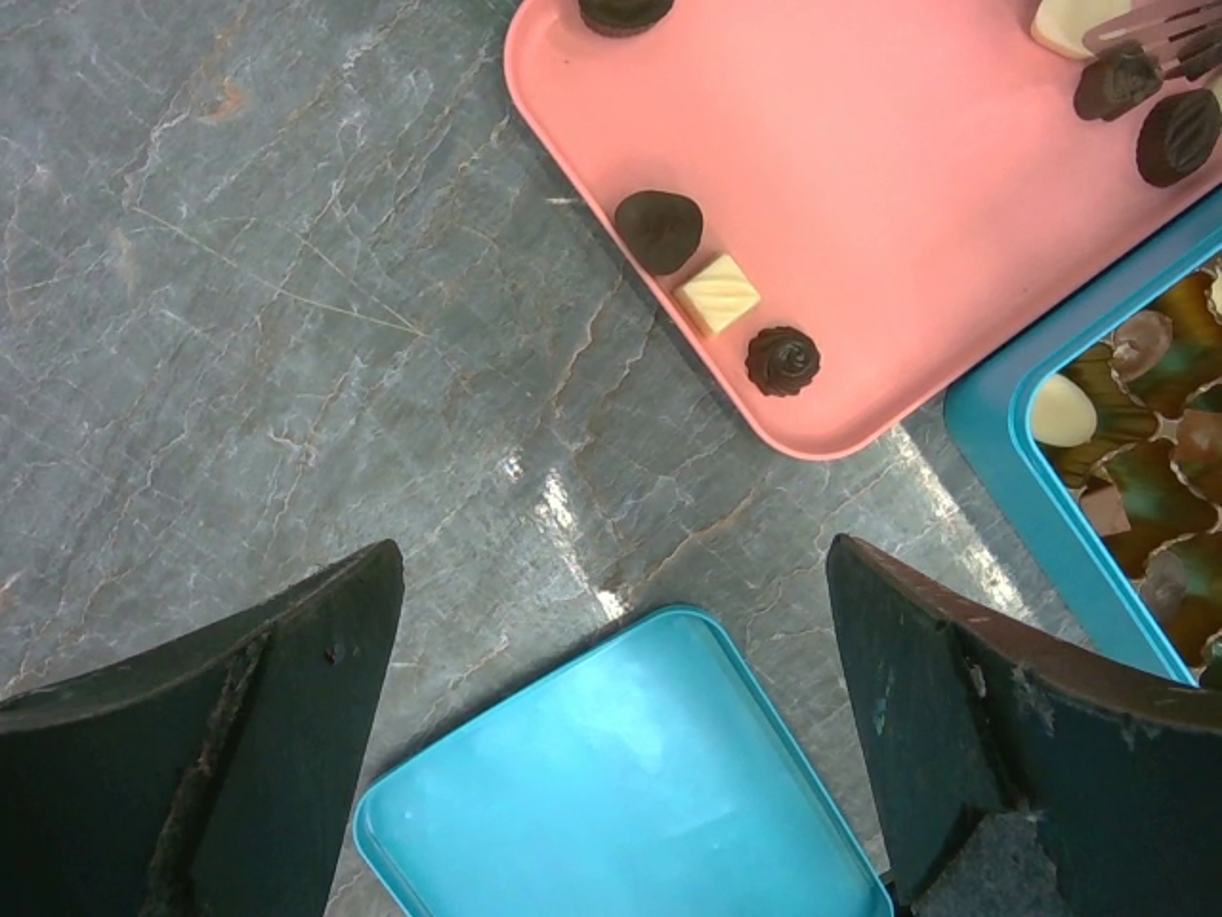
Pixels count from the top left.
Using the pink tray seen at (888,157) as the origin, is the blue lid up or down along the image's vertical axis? Down.
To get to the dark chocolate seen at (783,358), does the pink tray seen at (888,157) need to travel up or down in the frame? Down.
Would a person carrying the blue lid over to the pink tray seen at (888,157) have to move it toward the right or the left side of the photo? Right.
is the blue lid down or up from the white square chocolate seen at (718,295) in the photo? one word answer Down.
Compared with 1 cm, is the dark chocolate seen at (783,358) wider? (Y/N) Y.
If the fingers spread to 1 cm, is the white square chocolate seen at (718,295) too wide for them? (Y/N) Y.
